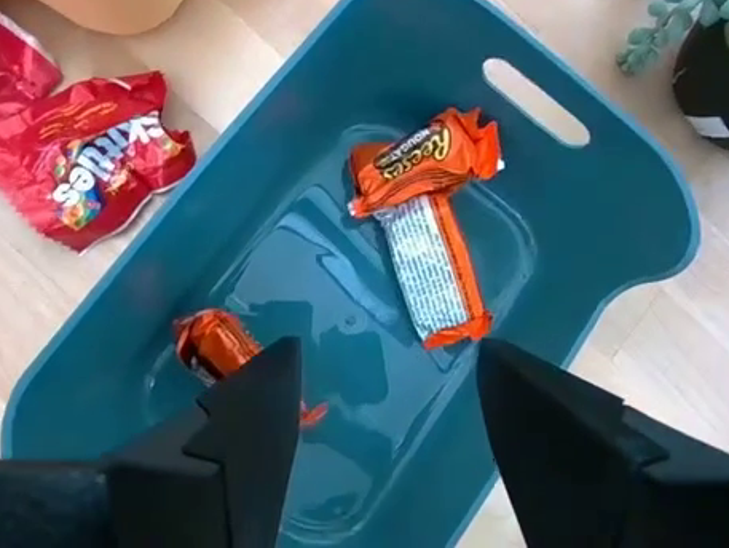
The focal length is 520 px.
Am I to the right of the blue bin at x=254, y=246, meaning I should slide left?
yes
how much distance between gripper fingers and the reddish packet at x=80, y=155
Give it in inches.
6.3 in
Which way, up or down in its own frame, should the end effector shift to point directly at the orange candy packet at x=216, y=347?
down
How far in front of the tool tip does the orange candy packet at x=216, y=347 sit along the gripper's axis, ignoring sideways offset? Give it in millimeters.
78 mm
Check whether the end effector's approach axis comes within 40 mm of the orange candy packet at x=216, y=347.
no
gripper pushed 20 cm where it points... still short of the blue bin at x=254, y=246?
no
